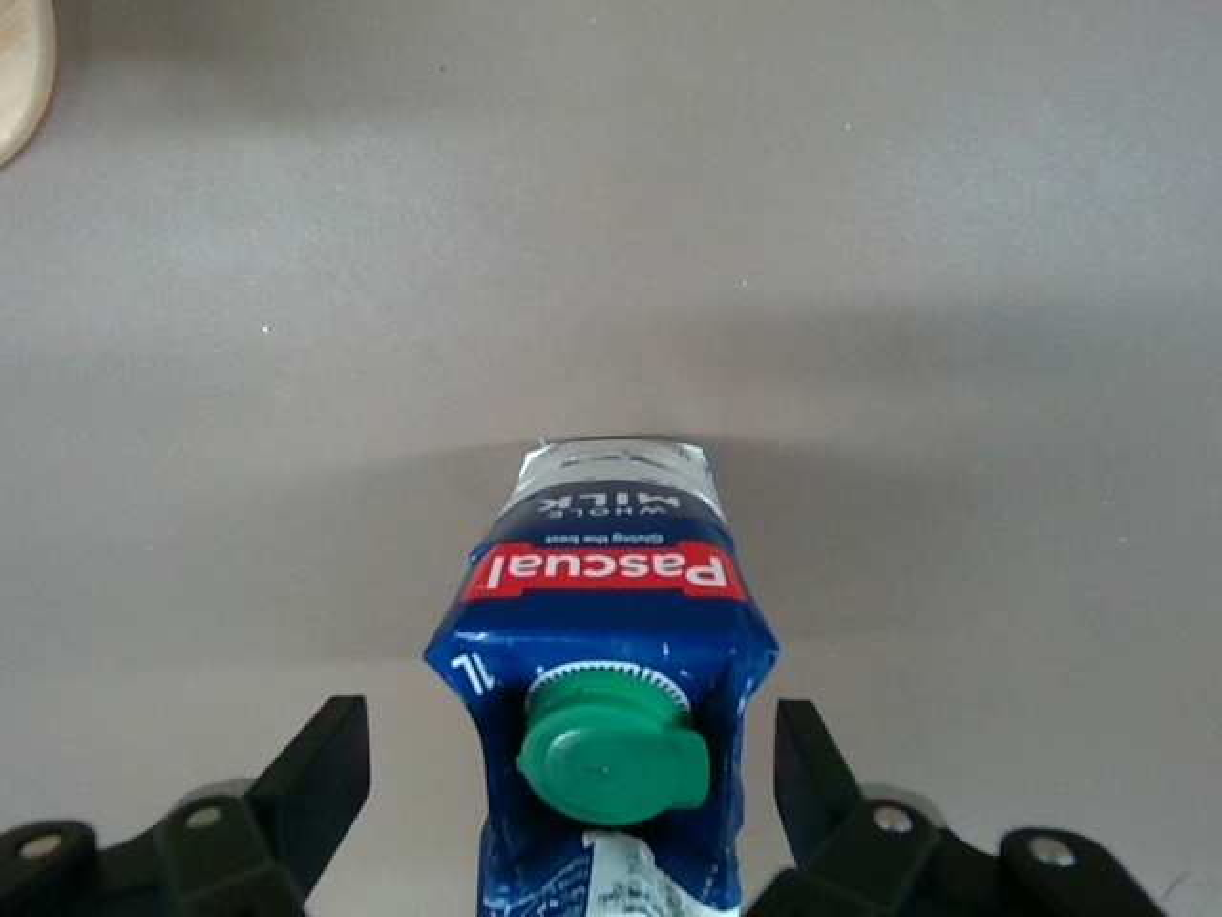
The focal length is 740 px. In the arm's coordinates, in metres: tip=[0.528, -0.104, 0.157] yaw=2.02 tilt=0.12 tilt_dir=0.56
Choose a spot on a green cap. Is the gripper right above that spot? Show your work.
Green cap: at (613, 755)
Where the gripper would land: (570, 746)
Error right in the image ≈ 0.010 m
Error up in the image ≈ 0.020 m
Image right, in the arm's axes = (cos(yaw), sin(yaw)) = (cos(2.02), sin(2.02)) = (-0.434, 0.901)
Image up, in the arm's axes = (-sin(yaw), cos(yaw)) = (-0.901, -0.434)
Move = error right × image right + error up × image up = 0.010 × (-0.434, 0.901) + 0.020 × (-0.901, -0.434) = (-0.022, 0.000) m
New position = tip + move = (0.528, -0.104) + (-0.022, 0.000) = (0.506, -0.104) m
Distance to move = √((-0.022)² + 0.000²) = 0.022 m
Lined up (within 0.02 m)? 0.022 ≥ 0.02, so no
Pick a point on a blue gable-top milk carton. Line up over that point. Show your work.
Blue gable-top milk carton: at (604, 644)
Where the gripper would land: (570, 746)
Error right in the image ≈ 0.008 m
Error up in the image ≈ 0.037 m
Image right, in the arm's axes = (cos(yaw), sin(yaw)) = (cos(2.02), sin(2.02)) = (-0.434, 0.901)
Image up, in the arm's axes = (-sin(yaw), cos(yaw)) = (-0.901, -0.434)
Move = error right × image right + error up × image up = 0.008 × (-0.434, 0.901) + 0.037 × (-0.901, -0.434) = (-0.037, -0.009) m
New position = tip + move = (0.528, -0.104) + (-0.037, -0.009) = (0.491, -0.113) m
Distance to move = √((-0.037)² + (-0.009)²) = 0.038 m
Lined up before the move (within 0.02 m)? 0.038 ≥ 0.02, so no
